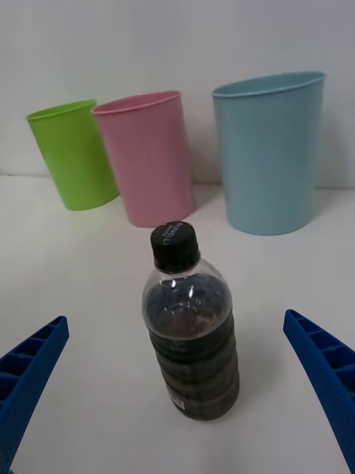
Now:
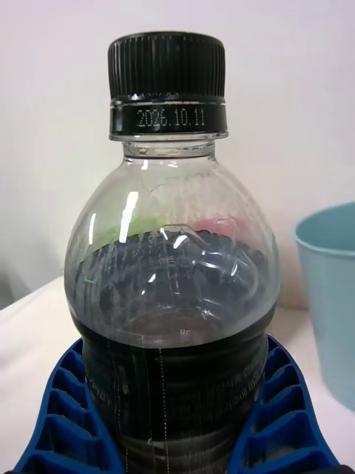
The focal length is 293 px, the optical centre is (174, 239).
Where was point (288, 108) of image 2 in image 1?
out of view
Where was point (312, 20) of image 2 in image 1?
out of view
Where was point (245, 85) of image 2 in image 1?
out of view
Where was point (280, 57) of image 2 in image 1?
out of view
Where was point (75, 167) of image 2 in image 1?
out of view
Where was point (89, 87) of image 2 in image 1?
out of view
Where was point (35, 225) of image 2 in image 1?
out of view
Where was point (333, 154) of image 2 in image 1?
[247, 33]
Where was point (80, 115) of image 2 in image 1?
out of view
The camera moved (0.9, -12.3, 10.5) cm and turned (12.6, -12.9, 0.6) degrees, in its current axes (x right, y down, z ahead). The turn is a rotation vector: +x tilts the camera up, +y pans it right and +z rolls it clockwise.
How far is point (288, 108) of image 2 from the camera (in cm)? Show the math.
Same point in image 1: out of view, so can't triangulate
Depth by eye ≈ 43.1 cm
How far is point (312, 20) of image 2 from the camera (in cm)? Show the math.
Same point in image 1: out of view, so can't triangulate
Depth by eye ≈ 37.2 cm
